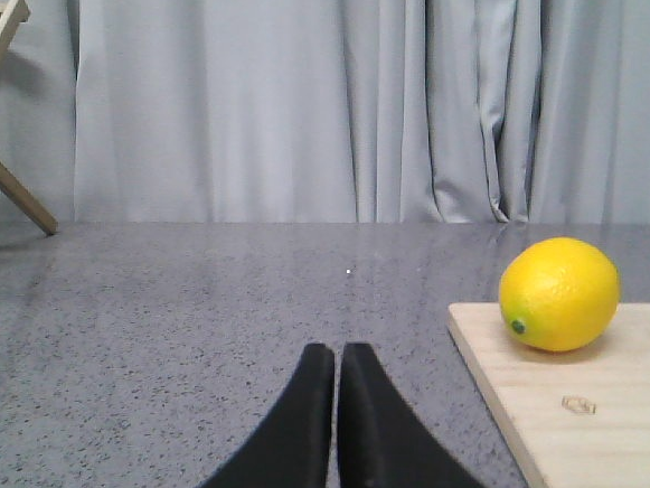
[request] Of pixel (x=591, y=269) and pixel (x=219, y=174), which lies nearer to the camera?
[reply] pixel (x=591, y=269)
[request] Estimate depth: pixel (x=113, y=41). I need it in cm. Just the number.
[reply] 68.1
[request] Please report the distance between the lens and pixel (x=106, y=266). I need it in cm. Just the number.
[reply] 57.6
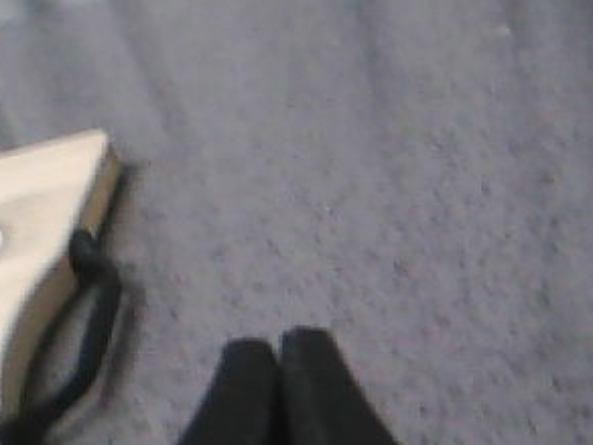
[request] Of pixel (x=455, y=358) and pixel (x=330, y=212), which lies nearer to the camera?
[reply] pixel (x=455, y=358)
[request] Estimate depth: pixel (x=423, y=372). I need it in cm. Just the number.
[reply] 26.5
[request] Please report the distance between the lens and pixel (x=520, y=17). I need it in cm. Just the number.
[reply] 46.7
